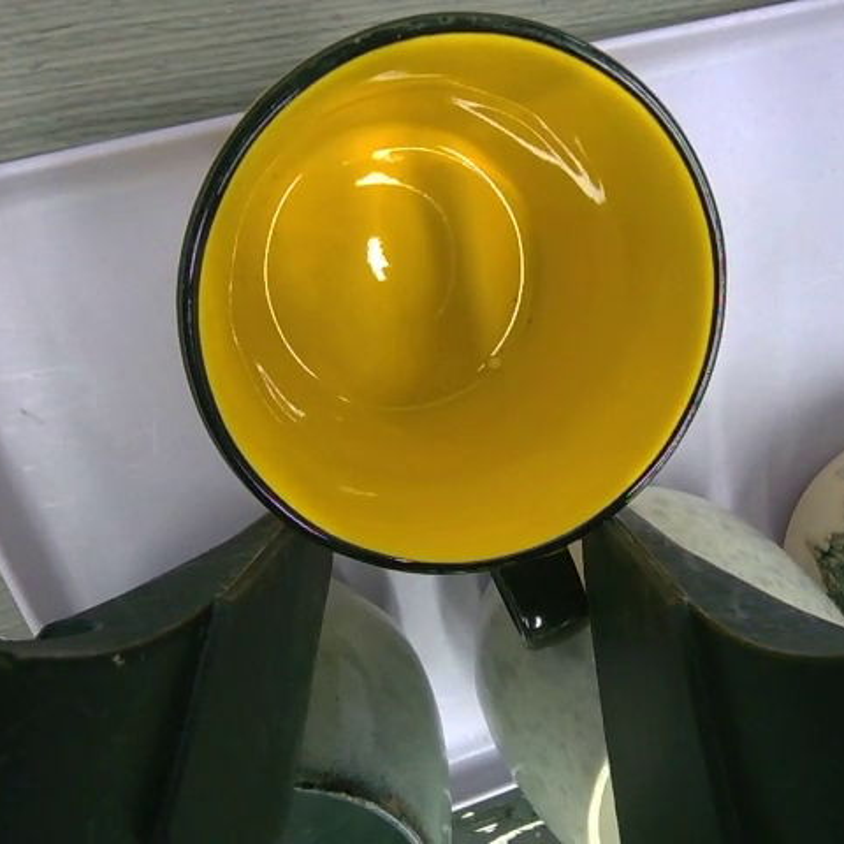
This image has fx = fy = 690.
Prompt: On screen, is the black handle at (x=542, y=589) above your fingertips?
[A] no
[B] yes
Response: [A] no

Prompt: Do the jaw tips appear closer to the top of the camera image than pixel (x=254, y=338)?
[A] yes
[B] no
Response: [B] no

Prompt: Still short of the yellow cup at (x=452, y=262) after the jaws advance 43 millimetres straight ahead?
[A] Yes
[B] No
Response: [A] Yes

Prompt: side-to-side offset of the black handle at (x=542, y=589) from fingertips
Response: right: 18 millimetres

